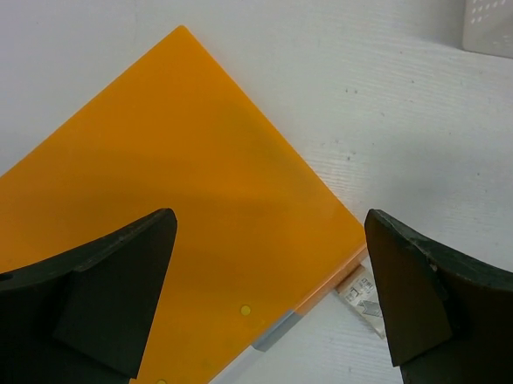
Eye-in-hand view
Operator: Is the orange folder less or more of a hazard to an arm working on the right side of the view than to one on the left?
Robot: less
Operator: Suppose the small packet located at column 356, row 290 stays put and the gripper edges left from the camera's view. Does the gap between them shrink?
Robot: no
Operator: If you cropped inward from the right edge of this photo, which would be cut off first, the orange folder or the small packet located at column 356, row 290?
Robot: the small packet
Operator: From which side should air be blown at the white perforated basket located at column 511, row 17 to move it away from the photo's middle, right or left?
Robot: left
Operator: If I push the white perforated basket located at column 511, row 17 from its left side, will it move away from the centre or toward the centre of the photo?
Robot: away from the centre
